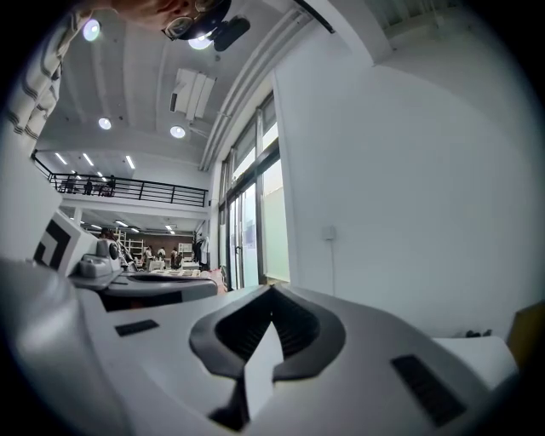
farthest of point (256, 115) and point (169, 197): point (169, 197)
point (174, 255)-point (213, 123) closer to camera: point (213, 123)
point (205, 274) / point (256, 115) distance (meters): 4.1
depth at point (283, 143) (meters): 1.2
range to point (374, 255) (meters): 0.5
